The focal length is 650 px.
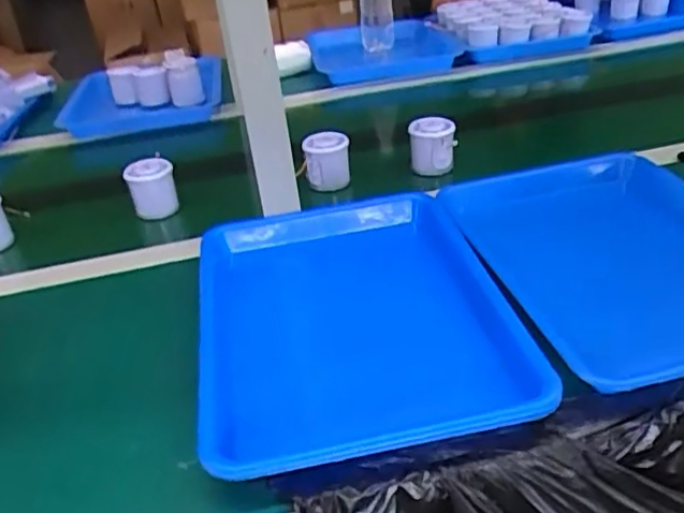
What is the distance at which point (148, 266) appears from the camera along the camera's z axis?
0.74 metres

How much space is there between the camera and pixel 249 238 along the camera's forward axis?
2.367ft

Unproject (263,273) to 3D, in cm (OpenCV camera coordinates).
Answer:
(-8.8, 1.9, 73.3)

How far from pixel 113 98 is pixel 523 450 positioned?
1141 mm

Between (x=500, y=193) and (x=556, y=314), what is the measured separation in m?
0.16

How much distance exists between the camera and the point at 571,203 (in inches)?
29.17

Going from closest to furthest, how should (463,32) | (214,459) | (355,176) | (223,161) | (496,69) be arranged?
(214,459), (355,176), (223,161), (496,69), (463,32)

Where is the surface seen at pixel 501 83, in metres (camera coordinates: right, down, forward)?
(0.303, -0.328, 1.238)

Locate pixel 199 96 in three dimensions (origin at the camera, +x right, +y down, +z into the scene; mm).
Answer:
(-271, -305, 1240)

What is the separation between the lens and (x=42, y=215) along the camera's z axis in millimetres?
869

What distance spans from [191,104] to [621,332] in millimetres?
875

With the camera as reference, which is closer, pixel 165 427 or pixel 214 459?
pixel 214 459

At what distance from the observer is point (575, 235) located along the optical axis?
756 millimetres

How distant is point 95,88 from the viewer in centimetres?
131.3

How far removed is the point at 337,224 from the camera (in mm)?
730

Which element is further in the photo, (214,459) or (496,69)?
(496,69)

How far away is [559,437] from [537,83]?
0.95 metres

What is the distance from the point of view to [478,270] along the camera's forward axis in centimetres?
59.9

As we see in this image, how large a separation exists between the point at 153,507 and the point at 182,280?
0.30 meters

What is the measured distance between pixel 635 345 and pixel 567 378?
0.32 metres

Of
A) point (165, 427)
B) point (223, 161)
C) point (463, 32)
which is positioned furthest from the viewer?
point (463, 32)

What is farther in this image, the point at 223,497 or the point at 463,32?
the point at 463,32

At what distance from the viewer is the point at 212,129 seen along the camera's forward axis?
3.975 feet
